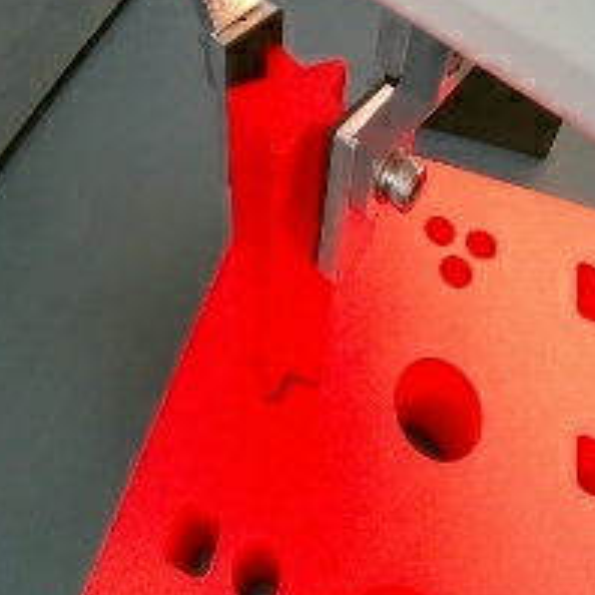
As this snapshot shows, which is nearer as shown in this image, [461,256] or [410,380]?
[410,380]

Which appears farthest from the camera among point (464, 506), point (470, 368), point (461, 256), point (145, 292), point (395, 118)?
point (145, 292)

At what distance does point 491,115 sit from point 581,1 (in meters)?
0.298

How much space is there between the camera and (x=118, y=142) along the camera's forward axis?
34.1cm

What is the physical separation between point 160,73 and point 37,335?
19.9 cm

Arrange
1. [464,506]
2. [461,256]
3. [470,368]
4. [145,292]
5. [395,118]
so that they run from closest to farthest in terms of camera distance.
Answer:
[395,118] < [464,506] < [470,368] < [461,256] < [145,292]

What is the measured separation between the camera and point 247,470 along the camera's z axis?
184 millimetres

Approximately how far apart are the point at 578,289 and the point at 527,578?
0.120 meters

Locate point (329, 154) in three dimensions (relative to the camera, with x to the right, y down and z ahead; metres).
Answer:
(0.008, -0.027, 0.119)

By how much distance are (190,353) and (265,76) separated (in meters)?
0.105

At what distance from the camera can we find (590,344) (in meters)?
0.216

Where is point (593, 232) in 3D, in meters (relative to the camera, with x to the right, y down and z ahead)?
(0.148, -0.024, 0.245)

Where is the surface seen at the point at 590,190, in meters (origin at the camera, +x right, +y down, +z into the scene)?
(0.197, -0.054, 0.332)

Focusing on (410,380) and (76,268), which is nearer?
(410,380)

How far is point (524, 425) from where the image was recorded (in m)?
0.197

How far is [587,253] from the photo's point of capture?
0.785 feet

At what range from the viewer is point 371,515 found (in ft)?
0.585

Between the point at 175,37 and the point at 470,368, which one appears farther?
the point at 175,37

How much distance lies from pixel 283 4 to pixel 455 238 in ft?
0.922

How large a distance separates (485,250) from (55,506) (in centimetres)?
23.5

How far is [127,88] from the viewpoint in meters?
0.371

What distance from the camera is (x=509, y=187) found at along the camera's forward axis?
0.258 m

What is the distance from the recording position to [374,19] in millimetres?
425
